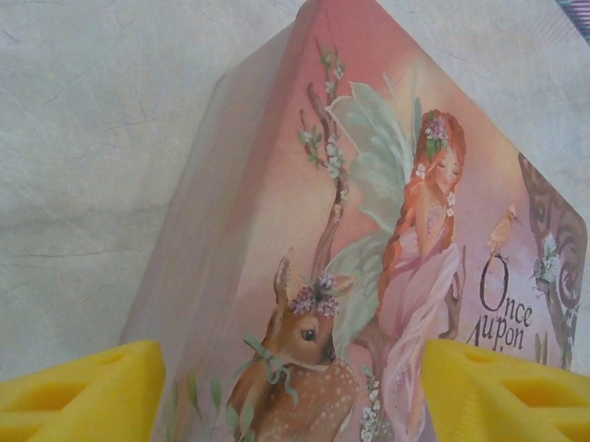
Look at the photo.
### Estimate the distance between the camera and the surface at (151, 300).
0.135 meters.

### Estimate the distance between the camera and the surface at (296, 80).
0.105 meters.

### Estimate the distance between the camera and the surface at (187, 264).
0.116 meters.

### Estimate the distance between the camera and the surface at (372, 87).
0.121 meters.

